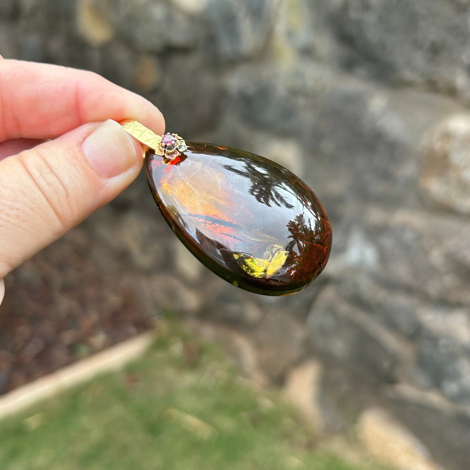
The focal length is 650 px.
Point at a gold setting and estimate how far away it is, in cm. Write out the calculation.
Location: (155, 140)
Endpoints: (120, 123), (182, 152)
Size in the image = √((182 - 120)² + (152 - 123)²) = 68 px
Actual size ≈ 1.7 cm
Depth = focal length × actual size / size in the image = 650 × 1.7 / 68 = 16.2 cm
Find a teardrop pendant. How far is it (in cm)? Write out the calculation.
Location: (237, 213)
Endpoints: (123, 125), (320, 270)
Size in the image = √((320 - 123)² + (270 - 125)²) = 245 px
Actual size ≈ 5.6 cm
Depth = focal length × actual size / size in the image = 650 × 5.6 / 245 = 14.9 cm
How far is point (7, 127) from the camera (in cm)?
19.0
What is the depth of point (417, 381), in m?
0.209
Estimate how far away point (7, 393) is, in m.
0.235
